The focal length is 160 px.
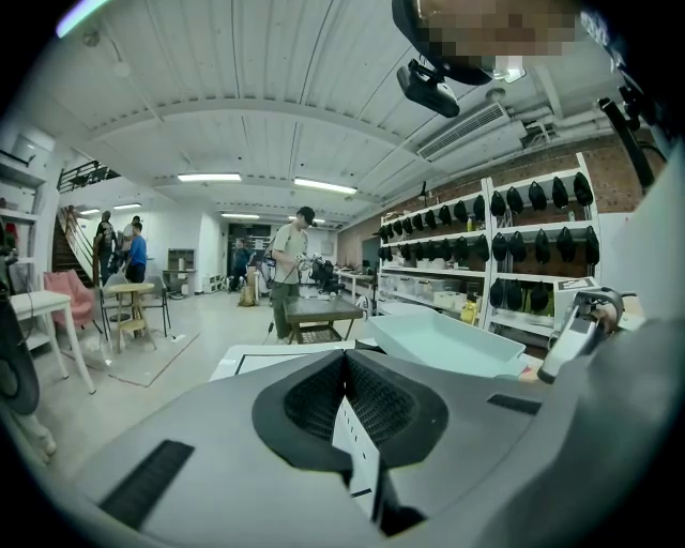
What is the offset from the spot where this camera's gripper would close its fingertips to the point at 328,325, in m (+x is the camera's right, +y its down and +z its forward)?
(-0.172, 0.568, 1.703)

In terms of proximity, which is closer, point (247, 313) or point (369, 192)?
point (247, 313)

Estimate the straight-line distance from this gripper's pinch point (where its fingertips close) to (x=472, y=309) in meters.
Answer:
0.47

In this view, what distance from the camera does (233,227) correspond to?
5364 millimetres

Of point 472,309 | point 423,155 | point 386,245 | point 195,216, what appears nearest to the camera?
point 472,309

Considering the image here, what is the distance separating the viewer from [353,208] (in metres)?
5.34

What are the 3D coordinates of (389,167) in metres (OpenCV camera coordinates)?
(0.963, -2.161, 2.918)

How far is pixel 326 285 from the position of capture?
16.549 ft

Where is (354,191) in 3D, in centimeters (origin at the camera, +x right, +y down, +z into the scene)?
(27.6, -178.3, 331.3)

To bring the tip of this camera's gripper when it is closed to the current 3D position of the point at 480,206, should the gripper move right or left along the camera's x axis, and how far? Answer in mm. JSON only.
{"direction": "right", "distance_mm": 1515}

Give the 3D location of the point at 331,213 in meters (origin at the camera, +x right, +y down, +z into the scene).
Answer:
(-0.391, -2.113, 5.589)

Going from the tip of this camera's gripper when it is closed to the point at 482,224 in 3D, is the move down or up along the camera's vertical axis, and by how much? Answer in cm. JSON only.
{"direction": "up", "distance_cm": 66.6}

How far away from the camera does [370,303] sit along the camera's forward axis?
3.43 meters

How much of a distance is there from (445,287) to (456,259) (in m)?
0.45

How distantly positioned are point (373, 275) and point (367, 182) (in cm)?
248.8

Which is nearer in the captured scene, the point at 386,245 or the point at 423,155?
the point at 423,155

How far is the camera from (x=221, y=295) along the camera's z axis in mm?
4415

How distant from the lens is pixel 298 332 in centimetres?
129.1

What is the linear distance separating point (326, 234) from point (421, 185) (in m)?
3.62

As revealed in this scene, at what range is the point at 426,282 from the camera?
85.51 inches

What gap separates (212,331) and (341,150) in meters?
3.92

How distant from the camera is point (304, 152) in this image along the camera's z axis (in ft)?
8.45

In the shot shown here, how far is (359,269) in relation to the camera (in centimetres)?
551.8

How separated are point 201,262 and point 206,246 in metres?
0.57

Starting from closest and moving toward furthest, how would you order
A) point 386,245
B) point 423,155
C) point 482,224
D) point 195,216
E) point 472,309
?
point 472,309, point 482,224, point 423,155, point 386,245, point 195,216

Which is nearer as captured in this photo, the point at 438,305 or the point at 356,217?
the point at 438,305

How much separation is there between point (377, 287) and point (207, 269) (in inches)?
220.96
